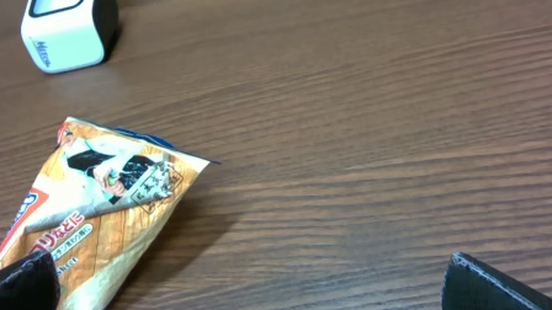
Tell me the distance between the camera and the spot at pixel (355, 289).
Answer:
21.4 cm
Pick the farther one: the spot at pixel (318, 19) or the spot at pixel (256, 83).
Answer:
the spot at pixel (318, 19)
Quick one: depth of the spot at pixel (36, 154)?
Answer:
35.0 cm
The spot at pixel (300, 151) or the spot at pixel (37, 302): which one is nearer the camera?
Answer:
the spot at pixel (37, 302)
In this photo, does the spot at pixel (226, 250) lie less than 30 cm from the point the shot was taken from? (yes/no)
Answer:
yes
